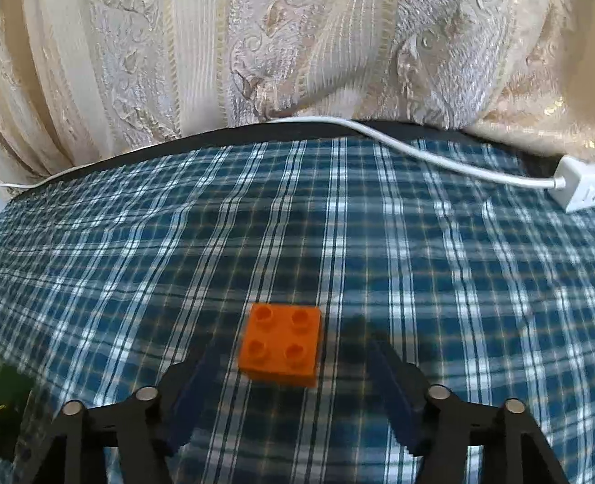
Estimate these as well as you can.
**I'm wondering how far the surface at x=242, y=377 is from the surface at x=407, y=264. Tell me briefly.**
Looks like 4.2 inches.

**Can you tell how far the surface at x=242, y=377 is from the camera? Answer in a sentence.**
I'd estimate 4.7 inches.

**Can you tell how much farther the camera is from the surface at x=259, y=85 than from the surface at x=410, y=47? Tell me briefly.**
About 3.5 inches.

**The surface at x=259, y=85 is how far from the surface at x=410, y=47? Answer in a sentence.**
It's about 6.1 inches.

